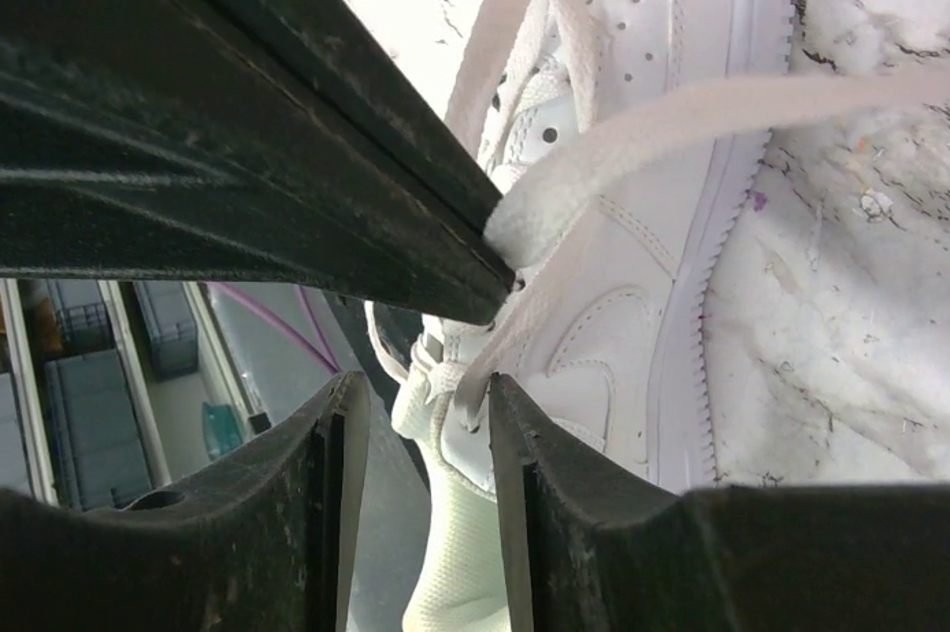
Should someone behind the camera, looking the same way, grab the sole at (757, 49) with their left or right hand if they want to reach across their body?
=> Left.
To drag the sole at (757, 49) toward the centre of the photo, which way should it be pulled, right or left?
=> Left.
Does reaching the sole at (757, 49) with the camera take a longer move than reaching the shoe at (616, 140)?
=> Yes.
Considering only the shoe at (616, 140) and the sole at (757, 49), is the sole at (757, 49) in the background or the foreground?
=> The background.
